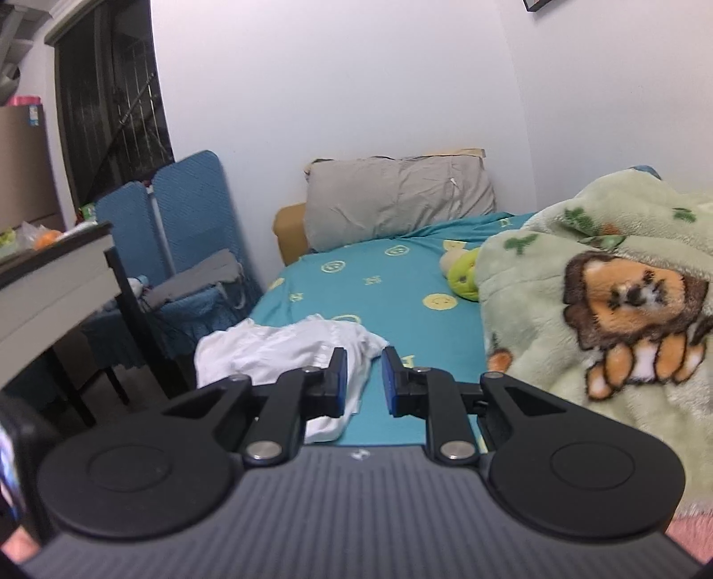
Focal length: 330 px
**Let me know the length of the grey pillow at (360, 200).**
67.0 centimeters

**Is the white garment farther from the camera than the grey pillow at (360, 200), or is it the other way around?**
the grey pillow

**Is it the teal sheet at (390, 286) or the green plush toy that's closer to the camera?**
the green plush toy

**Where along the depth axis is the green lion blanket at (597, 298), counting from the camera?**
25.5 centimeters

